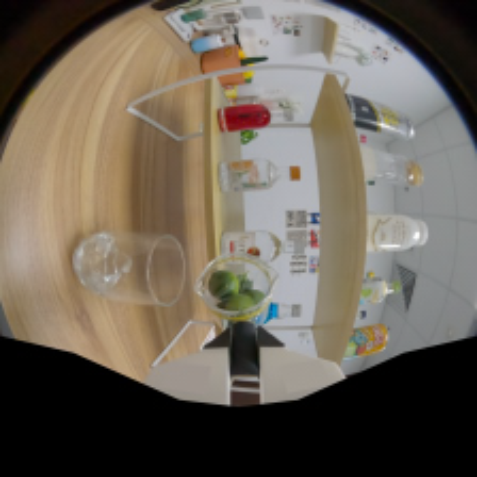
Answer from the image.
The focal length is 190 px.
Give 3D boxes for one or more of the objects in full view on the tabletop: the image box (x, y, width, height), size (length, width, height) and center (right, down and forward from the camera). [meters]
1. clear drinking glass: [72, 232, 113, 75]; [0.065, 0.060, 0.136]; [-0.127, 0.029, 0.160] m

